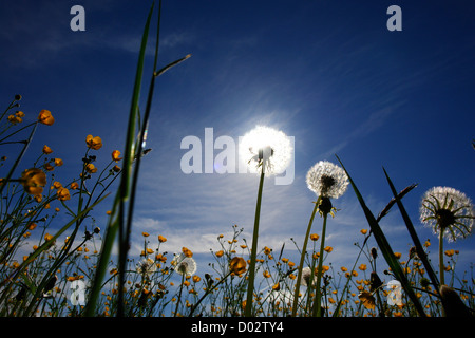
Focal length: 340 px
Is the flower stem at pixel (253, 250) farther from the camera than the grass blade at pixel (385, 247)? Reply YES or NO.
YES
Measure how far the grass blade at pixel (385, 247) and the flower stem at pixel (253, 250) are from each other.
Just about 0.154 m.
